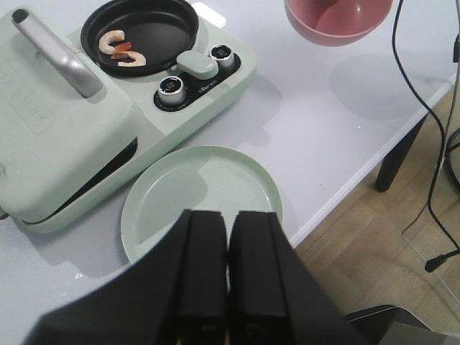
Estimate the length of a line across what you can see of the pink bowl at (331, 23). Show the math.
True size ≈ 10.3 cm
Opposite edges: (291, 23), (379, 23)
Size in the image = 379 − 291 = 88 px
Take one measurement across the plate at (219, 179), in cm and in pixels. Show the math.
True size ≈ 17.7 cm
Opposite edges: (122, 215), (270, 176)
Size in the image = √((270 − 122)² + (215 − 176)²) = 153 px
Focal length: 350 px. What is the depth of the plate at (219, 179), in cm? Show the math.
Depth = focal length × true size ÷ size in the image = 350 × 17.7 ÷ 153 = 40.5 cm
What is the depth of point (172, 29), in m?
0.527
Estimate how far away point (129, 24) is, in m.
0.538
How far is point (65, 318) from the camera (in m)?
0.062
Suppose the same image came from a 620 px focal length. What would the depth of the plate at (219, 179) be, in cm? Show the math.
Depth = focal length × true size ÷ size in the image = 620 × 17.7 ÷ 153 = 71.7 cm
